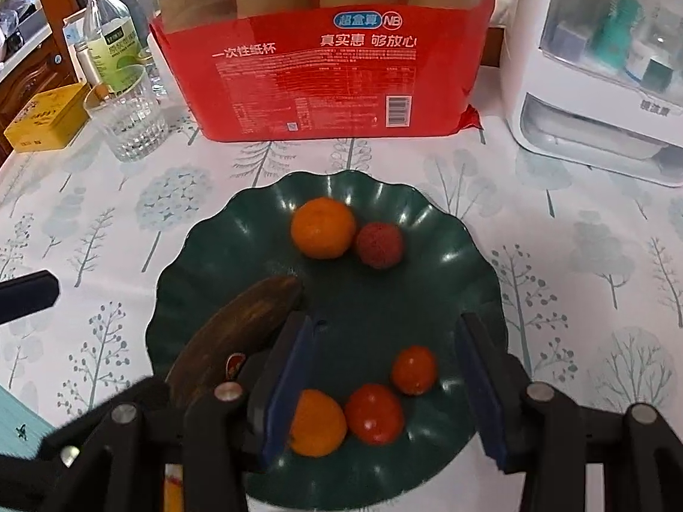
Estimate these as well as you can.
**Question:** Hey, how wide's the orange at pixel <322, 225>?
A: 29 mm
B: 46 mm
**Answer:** B

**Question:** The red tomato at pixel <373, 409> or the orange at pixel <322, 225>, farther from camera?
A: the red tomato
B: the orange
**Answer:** B

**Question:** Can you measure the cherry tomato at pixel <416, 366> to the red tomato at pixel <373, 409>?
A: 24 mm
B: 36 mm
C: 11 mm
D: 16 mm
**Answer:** B

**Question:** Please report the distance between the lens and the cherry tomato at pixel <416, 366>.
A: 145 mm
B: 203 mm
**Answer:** B

